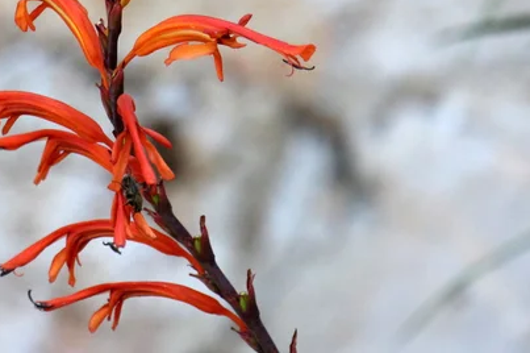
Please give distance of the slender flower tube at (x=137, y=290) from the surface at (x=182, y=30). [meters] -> 0.068 m.
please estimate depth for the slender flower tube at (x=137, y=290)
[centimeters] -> 33.1 cm.
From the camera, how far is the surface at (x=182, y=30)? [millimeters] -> 303 mm.
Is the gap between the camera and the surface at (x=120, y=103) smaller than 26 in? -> Yes.
